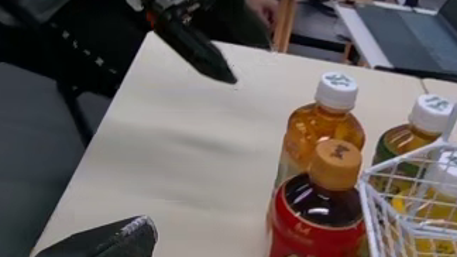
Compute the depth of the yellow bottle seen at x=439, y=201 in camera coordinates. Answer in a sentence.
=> The depth of the yellow bottle seen at x=439, y=201 is 13.0 inches.
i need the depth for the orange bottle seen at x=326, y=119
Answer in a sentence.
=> The distance between the lens and the orange bottle seen at x=326, y=119 is 16.2 inches.
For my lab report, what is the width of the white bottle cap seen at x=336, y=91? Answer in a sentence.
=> Edge to edge, the white bottle cap seen at x=336, y=91 spans 1.2 inches.
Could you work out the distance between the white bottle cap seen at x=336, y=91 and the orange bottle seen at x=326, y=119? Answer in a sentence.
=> The white bottle cap seen at x=336, y=91 and the orange bottle seen at x=326, y=119 sit about 0.9 inches from each other.
